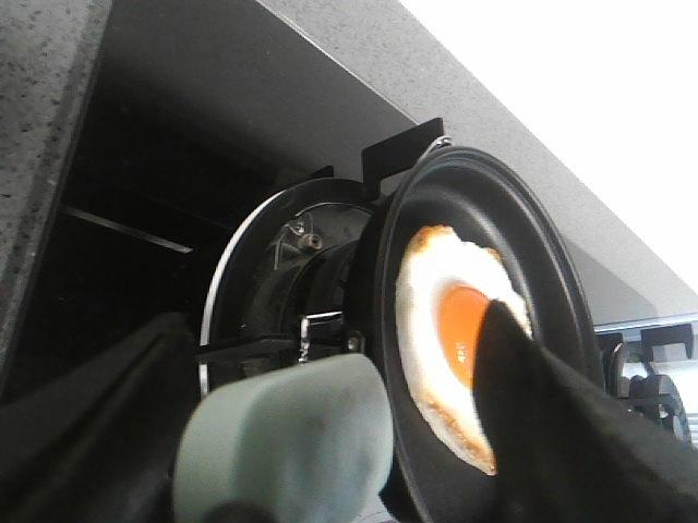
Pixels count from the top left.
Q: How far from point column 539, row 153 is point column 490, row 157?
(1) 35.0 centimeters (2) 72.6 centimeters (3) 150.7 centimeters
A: (1)
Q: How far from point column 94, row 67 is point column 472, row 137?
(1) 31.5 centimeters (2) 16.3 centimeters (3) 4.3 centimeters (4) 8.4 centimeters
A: (1)
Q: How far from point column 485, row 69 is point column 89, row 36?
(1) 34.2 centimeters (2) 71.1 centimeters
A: (1)
